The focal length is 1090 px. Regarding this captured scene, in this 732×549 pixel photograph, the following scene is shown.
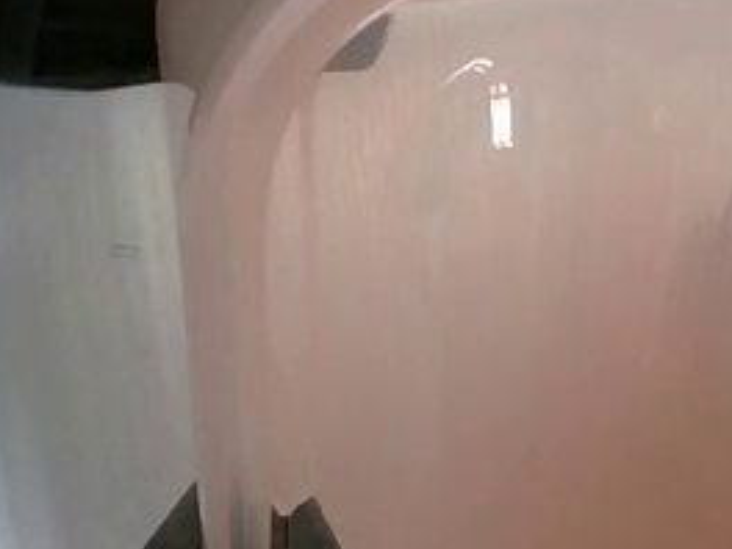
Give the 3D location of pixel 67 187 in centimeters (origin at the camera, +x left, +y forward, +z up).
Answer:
(7.2, 26.3, 2.1)

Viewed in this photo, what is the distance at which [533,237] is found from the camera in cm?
28.7

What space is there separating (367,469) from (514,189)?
8.2 cm

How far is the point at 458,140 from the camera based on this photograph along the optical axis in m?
0.279

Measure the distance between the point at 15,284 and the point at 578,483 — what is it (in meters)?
0.159

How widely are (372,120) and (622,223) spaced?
0.237ft

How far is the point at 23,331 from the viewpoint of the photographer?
0.265 m

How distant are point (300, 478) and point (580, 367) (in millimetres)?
81

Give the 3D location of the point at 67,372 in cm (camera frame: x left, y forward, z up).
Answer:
(7.5, 26.8, -2.5)

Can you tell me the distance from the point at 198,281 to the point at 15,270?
45 mm

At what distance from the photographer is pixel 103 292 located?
0.878 feet

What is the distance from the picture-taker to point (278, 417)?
279 millimetres

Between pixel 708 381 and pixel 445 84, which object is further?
pixel 708 381

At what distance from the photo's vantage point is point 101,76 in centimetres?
16.8

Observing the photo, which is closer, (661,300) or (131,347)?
(131,347)

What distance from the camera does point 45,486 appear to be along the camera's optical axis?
27.0 centimetres

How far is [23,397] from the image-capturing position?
26.6 centimetres

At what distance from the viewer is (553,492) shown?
0.297 meters

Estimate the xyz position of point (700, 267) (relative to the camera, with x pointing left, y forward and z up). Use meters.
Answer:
(-0.089, 0.298, 0.001)

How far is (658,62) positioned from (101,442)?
172 millimetres
